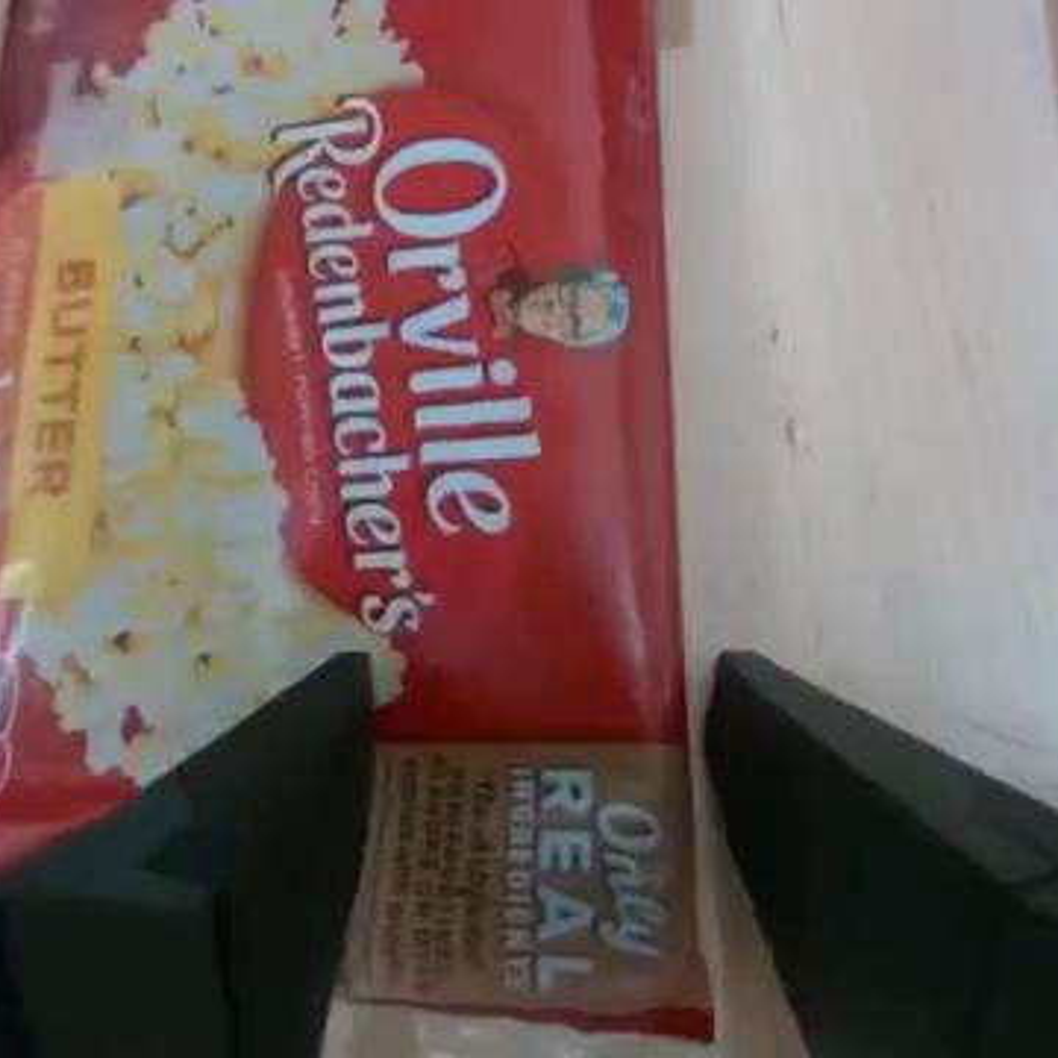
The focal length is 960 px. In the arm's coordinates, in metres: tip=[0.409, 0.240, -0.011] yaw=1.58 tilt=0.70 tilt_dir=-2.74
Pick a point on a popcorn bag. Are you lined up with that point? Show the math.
Popcorn bag: pixel (307, 439)
Spot straight below the gripper: (553, 695)
Error right in the image ≈ -0.024 m
Error up in the image ≈ 0.027 m
Image right, in the arm's axes = (cos(yaw), sin(yaw)) = (cos(1.58), sin(1.58)) = (-0.009, 1.000)
Image up, in the arm's axes = (-sin(yaw), cos(yaw)) = (-1.000, -0.009)
Move = error right × image right + error up × image up = -0.024 × (-0.009, 1.000) + 0.027 × (-1.000, -0.009) = (-0.027, -0.024) m
Target = tip + move = (0.409, 0.240) + (-0.027, -0.024) = (0.382, 0.216) m
Length of the move = √((-0.027)² + (-0.024)²) = 0.036 m
Lined up (within 0.02 m)? 0.036 ≥ 0.02, so no
